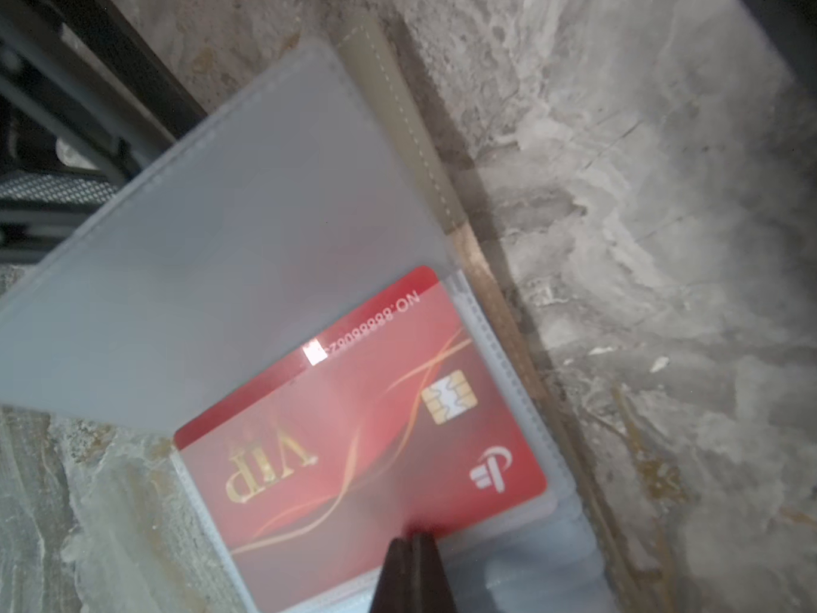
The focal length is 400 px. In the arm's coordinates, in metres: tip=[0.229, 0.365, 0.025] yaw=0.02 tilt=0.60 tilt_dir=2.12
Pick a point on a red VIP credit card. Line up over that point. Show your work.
Red VIP credit card: pixel (368, 444)
Going straight down, the gripper lands at: (417, 536)
Error right in the image ≈ -0.008 m
Error up in the image ≈ 0.025 m
Image right, in the arm's axes = (cos(yaw), sin(yaw)) = (cos(0.02), sin(0.02)) = (1.000, 0.020)
Image up, in the arm's axes = (-sin(yaw), cos(yaw)) = (-0.020, 1.000)
Move = error right × image right + error up × image up = -0.008 × (1.000, 0.020) + 0.025 × (-0.020, 1.000) = (-0.009, 0.025) m
New position = tip + move = (0.229, 0.365) + (-0.009, 0.025) = (0.220, 0.390) m
Length of the move = √((-0.009)² + 0.025²) = 0.027 m
Already lined up (within 0.02 m)? 0.027 ≥ 0.02, so no
